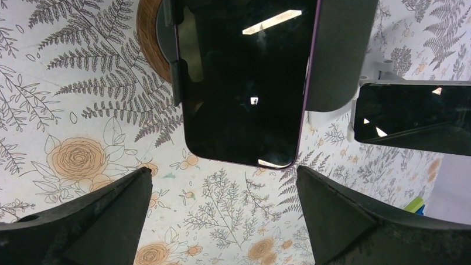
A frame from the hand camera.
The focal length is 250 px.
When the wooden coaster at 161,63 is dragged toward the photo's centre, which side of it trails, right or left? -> left
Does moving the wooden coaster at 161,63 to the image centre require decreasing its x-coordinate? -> no
